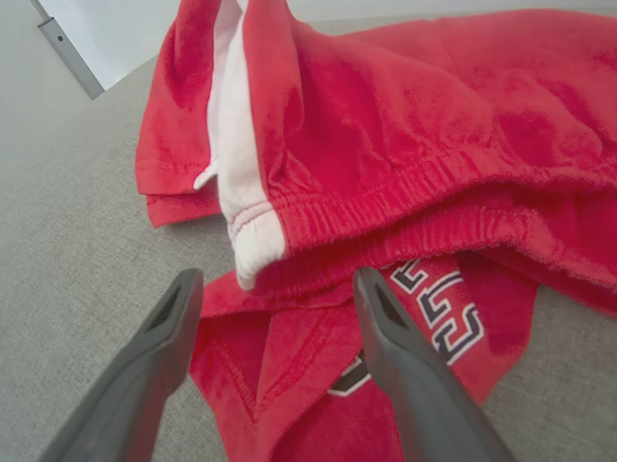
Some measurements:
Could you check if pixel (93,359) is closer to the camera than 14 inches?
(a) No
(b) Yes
(b) Yes
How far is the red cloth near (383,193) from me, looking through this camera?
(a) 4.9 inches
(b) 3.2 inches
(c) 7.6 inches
(a) 4.9 inches
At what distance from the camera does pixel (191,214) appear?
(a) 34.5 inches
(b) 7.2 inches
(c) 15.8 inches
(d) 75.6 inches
(b) 7.2 inches
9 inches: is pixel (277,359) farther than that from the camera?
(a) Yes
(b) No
(b) No
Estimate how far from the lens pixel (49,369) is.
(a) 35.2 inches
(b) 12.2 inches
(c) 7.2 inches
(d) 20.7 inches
(c) 7.2 inches
